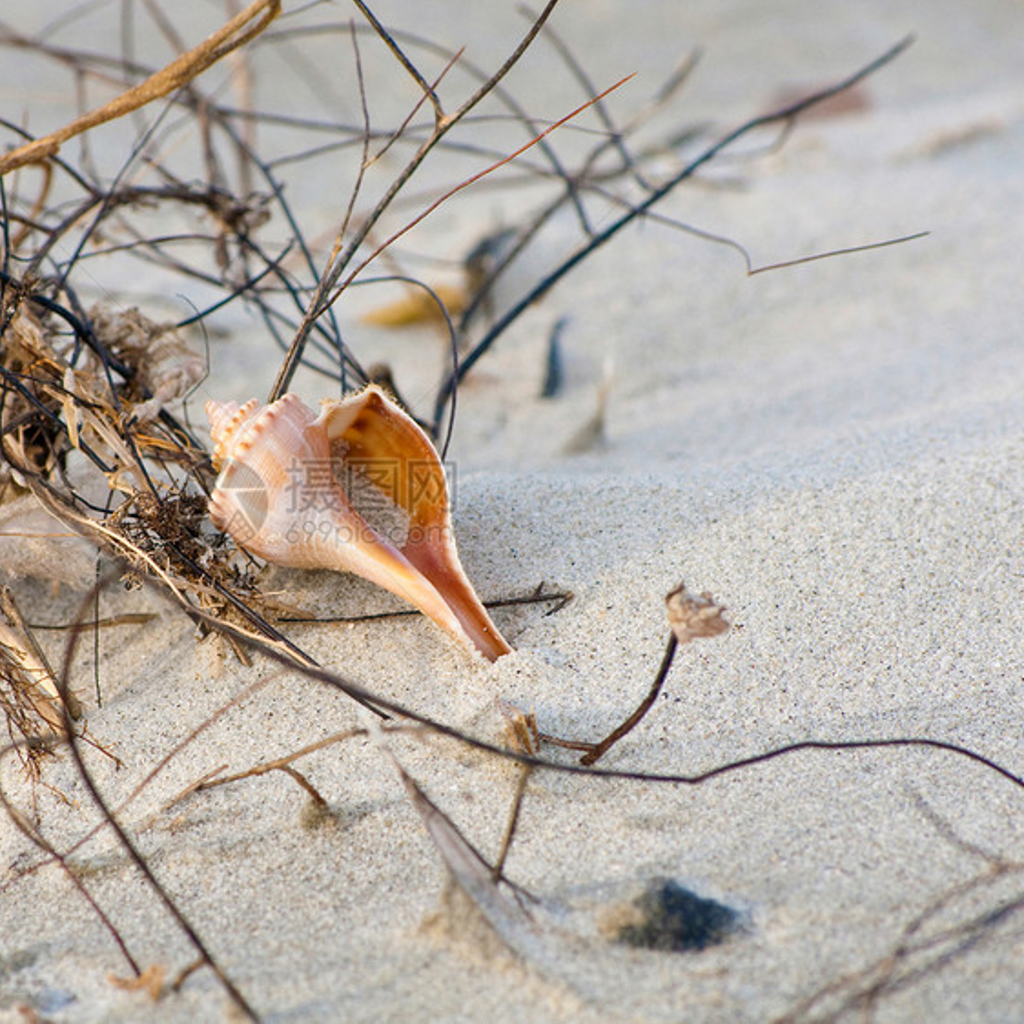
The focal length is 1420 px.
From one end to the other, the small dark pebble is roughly 3 cm.
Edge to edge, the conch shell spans 5 cm.
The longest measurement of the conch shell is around 11 cm.
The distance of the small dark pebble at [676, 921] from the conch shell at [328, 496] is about 15 cm.
